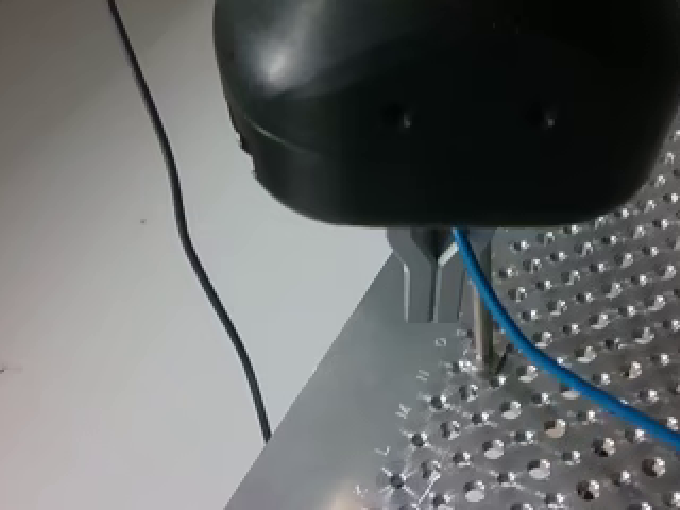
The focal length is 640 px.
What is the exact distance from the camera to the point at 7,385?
3.978 ft

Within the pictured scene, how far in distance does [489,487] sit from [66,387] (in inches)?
42.53

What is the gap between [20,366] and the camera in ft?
4.05

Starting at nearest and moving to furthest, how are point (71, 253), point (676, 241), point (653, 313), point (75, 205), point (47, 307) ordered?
point (653, 313) < point (676, 241) < point (47, 307) < point (71, 253) < point (75, 205)

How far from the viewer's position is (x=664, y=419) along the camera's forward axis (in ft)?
0.85

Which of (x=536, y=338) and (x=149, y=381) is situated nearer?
(x=536, y=338)

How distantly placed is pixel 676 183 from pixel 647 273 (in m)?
0.07

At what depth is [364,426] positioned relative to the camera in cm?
28.8

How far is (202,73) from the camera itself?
5.780 feet

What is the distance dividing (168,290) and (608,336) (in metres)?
1.09

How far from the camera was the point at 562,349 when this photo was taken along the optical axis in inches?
11.47

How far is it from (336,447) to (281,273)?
982 millimetres

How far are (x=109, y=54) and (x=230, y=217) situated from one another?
0.83 metres

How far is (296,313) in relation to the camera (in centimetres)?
119.0

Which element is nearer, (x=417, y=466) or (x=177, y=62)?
(x=417, y=466)

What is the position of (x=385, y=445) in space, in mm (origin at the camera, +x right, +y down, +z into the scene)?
(20, 83, 280)

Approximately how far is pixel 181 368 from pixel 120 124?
0.79 metres

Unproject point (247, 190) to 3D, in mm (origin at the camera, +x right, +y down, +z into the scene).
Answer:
(-201, -141, 1433)

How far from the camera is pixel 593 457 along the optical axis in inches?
10.13

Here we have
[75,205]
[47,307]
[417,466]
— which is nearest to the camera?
[417,466]

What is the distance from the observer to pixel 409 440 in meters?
0.28

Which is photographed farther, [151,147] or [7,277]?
[151,147]

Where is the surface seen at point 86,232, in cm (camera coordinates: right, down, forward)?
(-54.3, -4.7, 143.6)
